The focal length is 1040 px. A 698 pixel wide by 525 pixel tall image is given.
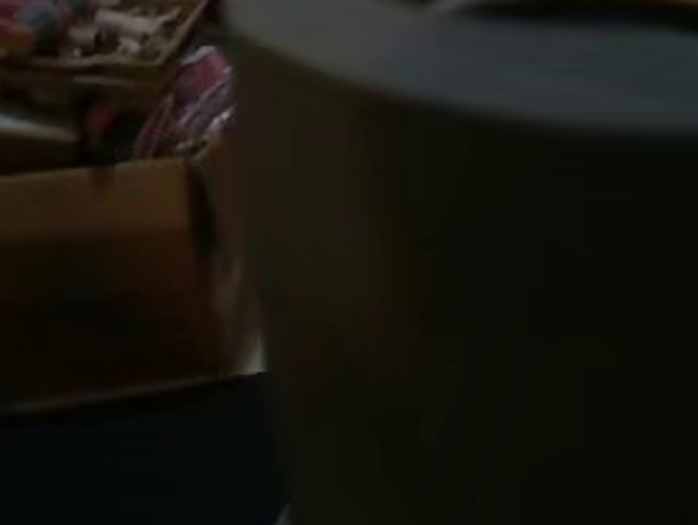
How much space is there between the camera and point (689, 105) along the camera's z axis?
2.39 inches

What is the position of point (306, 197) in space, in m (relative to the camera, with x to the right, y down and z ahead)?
(-0.003, -0.004, 0.069)

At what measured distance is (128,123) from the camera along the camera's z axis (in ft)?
4.125

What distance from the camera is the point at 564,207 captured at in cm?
6.1

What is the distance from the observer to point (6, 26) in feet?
3.969

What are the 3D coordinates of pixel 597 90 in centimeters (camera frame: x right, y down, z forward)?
(1.5, -1.1, 6.2)

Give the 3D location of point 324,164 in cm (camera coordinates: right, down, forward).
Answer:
(-0.2, -0.6, 6.7)

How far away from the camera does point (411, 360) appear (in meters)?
0.069

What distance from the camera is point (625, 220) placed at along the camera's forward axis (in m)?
0.061

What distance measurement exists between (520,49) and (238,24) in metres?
0.019

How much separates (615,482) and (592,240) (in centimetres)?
1.8

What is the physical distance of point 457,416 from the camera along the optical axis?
0.227 ft

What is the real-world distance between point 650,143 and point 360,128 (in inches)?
0.69

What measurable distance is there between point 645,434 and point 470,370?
0.012 metres

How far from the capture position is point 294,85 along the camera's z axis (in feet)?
0.215

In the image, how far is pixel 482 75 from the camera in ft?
0.208
